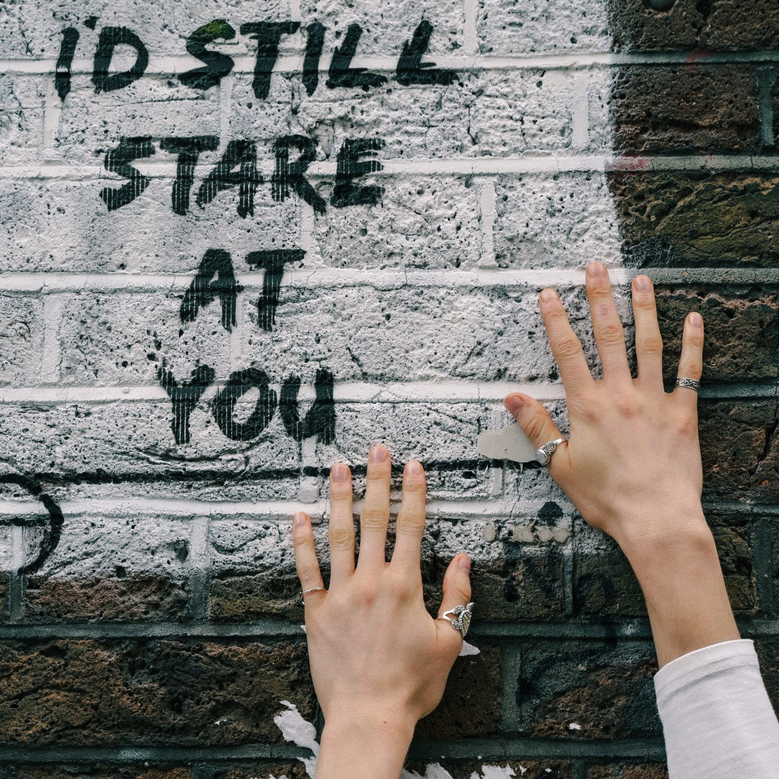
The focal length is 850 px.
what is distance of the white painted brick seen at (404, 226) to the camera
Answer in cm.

It's roughly 54.2 cm from the lens.

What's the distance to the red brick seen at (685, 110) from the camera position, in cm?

53.8 cm.

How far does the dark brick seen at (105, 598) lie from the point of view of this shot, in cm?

I'd estimate 54.0 cm.

